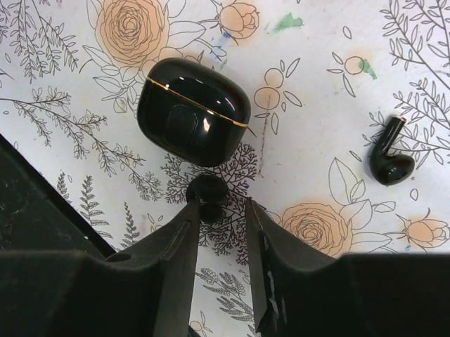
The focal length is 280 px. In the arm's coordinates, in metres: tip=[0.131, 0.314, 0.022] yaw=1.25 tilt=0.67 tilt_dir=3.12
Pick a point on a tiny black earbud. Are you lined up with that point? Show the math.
Tiny black earbud: at (389, 170)
Going straight down, the gripper lands at: (226, 201)
Gap right in the image: about 0.078 m
Gap up in the image: about 0.025 m
Image right, in the arm's axes = (cos(yaw), sin(yaw)) = (cos(1.25), sin(1.25)) = (0.315, 0.949)
Image up, in the arm's axes = (-sin(yaw), cos(yaw)) = (-0.949, 0.315)
Move = gap right * image right + gap up * image up = 0.078 * (0.315, 0.949) + 0.025 * (-0.949, 0.315) = (0.001, 0.082) m
Goal = tip + move = (0.131, 0.314) + (0.001, 0.082) = (0.132, 0.396) m
Distance to move = sqrt(0.001^2 + 0.082^2) = 0.082 m
Lined up (within 0.02 m)? 0.082 >= 0.02, so no
